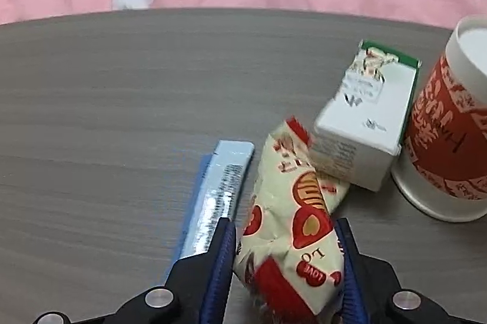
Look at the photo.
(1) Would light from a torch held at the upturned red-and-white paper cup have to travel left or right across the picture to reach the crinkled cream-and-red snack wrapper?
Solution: left
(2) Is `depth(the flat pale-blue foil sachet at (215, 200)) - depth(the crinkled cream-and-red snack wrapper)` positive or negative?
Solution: positive
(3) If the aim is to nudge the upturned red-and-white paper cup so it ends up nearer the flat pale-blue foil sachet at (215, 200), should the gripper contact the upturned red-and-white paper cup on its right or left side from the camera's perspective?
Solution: right
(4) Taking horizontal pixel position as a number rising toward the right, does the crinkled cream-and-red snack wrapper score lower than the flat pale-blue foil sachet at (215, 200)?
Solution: no
